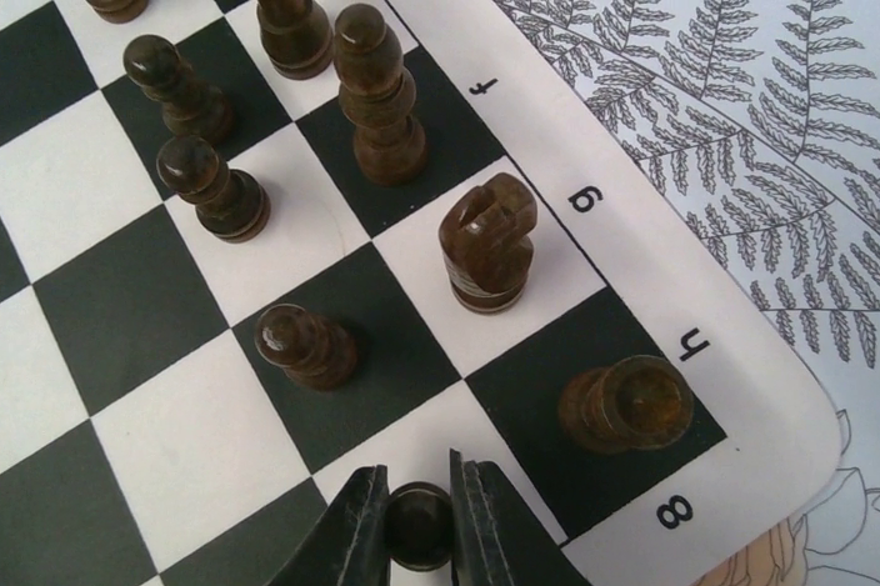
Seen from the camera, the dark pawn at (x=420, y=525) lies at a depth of 4 in.
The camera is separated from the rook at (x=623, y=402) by 3 in.
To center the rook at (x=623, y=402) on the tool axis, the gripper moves 1 in right and 1 in up.
